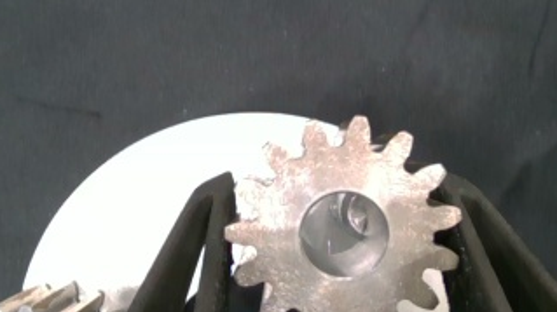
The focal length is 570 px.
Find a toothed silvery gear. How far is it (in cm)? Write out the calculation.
Location: (378, 222)
Edges: (298, 311), (404, 133)
Span in the image = sqrt((404 - 298)^2 + (311 - 133)^2) = 207 px
Physical span: about 3.6 cm
Distance = focal length * physical span / span in the image = 570 * 3.6 / 207 = 9.9 cm
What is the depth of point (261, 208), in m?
0.099
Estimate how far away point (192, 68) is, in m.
0.157
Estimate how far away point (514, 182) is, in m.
0.157
